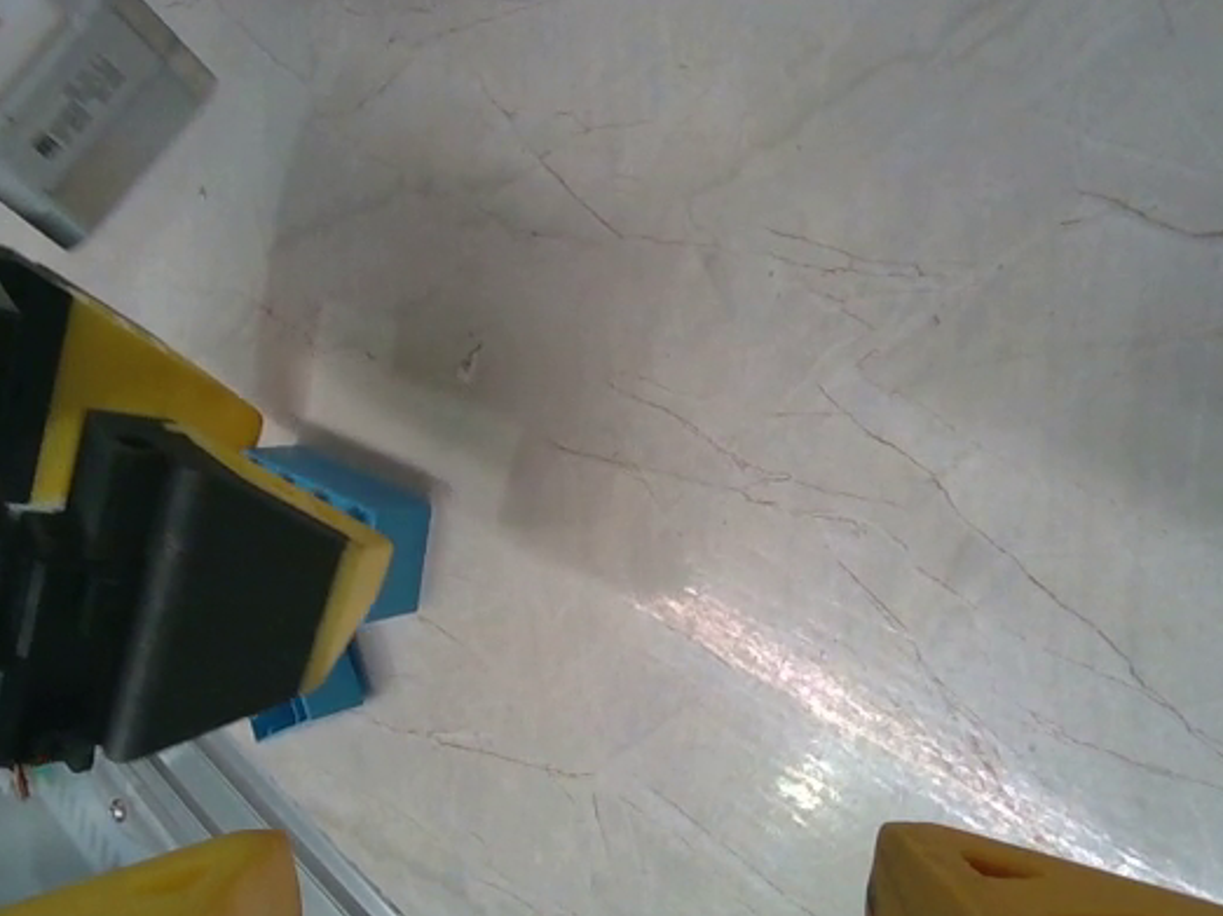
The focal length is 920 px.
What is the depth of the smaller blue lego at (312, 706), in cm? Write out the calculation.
Physical span ~ 3.1 cm
Edges: (276, 734), (364, 667)
Span in the image = sqrt((364 - 276)**2 + (734 - 667)**2) = 111 px
Depth = focal length * physical span / span in the image = 920 * 3.1 / 111 = 25.7 cm
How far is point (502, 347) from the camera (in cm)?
22.6
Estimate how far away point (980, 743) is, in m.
0.163
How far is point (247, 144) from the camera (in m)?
0.284
